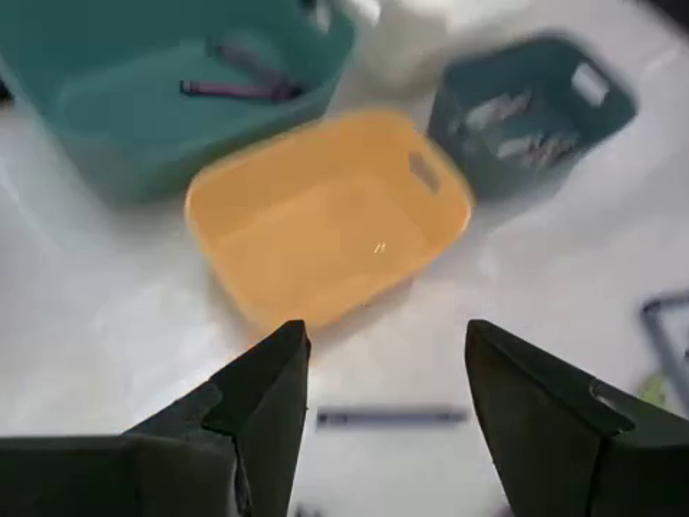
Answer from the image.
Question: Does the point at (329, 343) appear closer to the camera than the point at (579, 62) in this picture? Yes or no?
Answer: yes

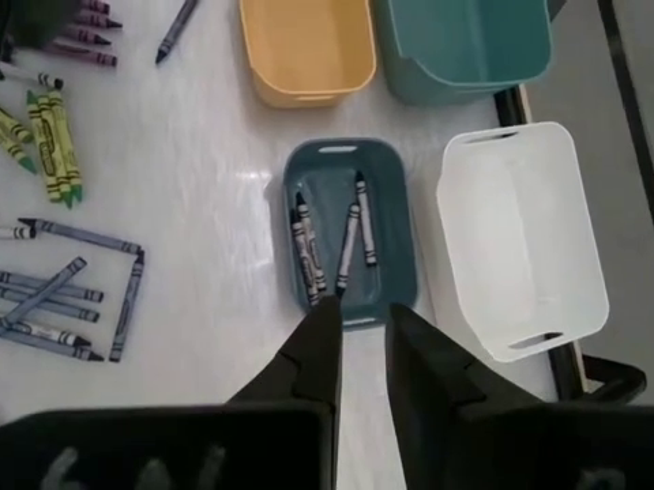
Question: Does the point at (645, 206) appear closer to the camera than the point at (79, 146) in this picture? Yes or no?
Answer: no

